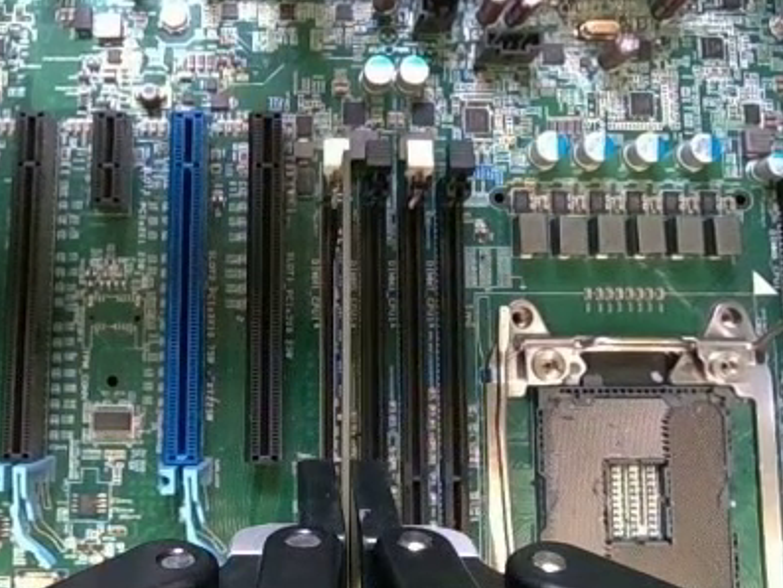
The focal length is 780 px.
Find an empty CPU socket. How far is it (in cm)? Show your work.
Position in the image: (636, 466)
Edge pixels: (542, 498), (729, 492)
Size in the image = √((729 − 542)² + (498 − 492)²) = 187 px
Real size ≈ 4.9 cm
Distance = focal length × real size / size in the image = 780 × 4.9 / 187 = 20.4 cm
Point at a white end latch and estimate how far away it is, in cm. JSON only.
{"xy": [338, 150], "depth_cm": 19.3}
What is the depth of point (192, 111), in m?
0.203
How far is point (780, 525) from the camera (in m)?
0.199
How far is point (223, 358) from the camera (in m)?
0.204
